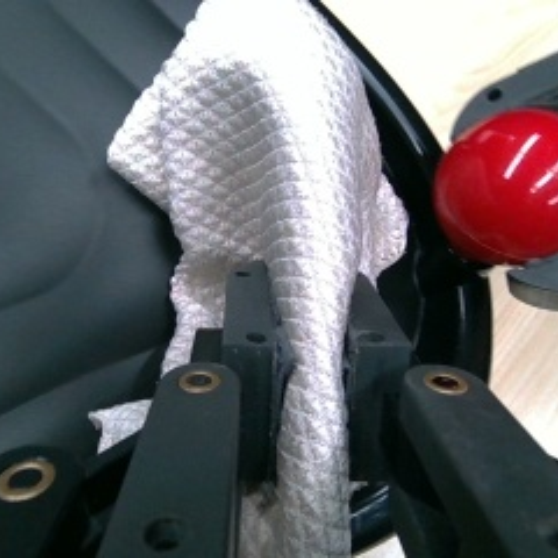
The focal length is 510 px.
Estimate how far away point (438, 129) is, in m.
0.285
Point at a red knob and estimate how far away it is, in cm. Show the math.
Position in the image: (521, 180)
Edges: (488, 122), (553, 251)
Size in pixels = √((553 − 488)² + (251 − 122)²) = 144 px
Real size ≈ 2.7 cm
Distance = focal length × real size / size in pixels = 510 × 2.7 / 144 = 9.6 cm
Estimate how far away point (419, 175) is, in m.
0.116
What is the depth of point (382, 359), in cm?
7.8
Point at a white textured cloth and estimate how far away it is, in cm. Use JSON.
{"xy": [247, 142], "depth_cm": 9.2}
